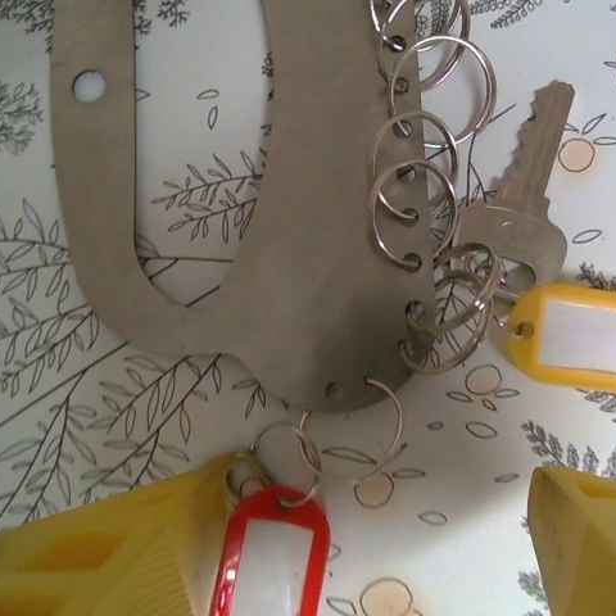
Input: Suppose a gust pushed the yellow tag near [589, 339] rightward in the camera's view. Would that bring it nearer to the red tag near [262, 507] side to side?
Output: no
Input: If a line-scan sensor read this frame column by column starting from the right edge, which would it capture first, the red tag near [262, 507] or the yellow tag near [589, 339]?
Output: the yellow tag
